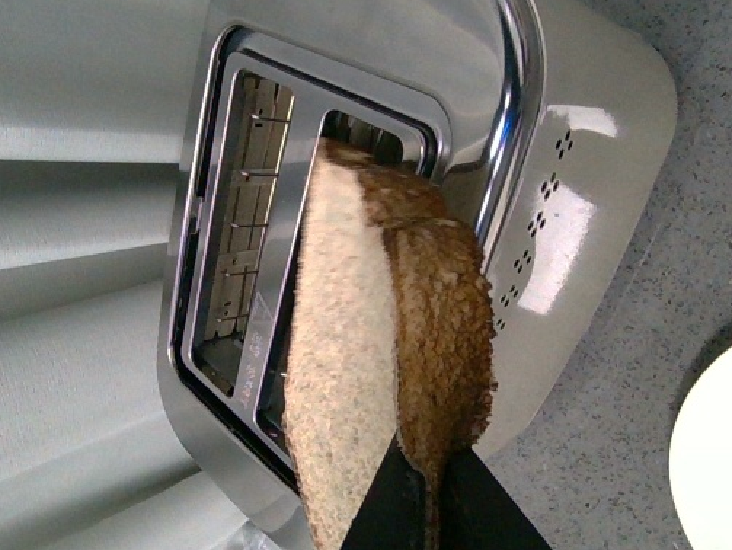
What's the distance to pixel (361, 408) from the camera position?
~4.9 inches

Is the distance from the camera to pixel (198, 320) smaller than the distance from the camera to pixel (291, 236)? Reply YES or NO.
NO

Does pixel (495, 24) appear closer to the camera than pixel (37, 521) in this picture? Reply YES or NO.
YES

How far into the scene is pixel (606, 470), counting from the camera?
~13.4 inches

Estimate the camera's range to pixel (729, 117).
~11.0 inches

